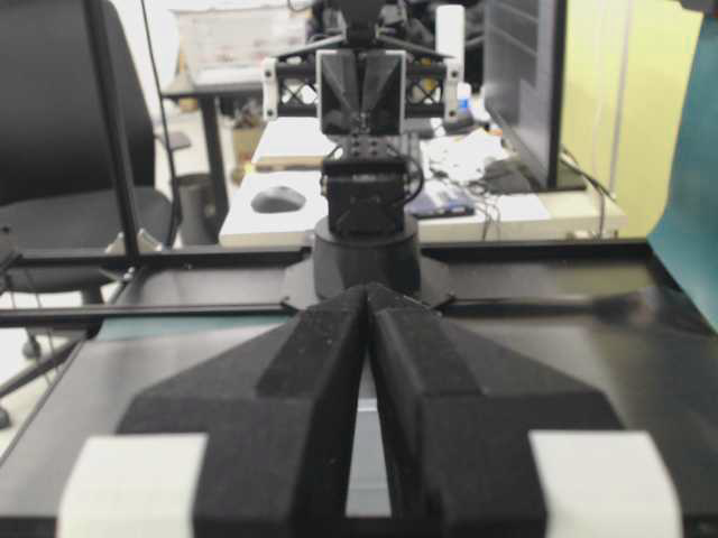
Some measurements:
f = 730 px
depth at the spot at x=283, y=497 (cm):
7.6
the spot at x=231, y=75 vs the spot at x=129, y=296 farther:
spot at x=231, y=75
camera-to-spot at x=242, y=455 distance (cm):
7.7
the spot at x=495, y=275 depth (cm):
86.1
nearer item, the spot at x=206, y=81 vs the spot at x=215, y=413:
spot at x=215, y=413
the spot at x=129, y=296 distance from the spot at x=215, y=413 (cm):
82.0
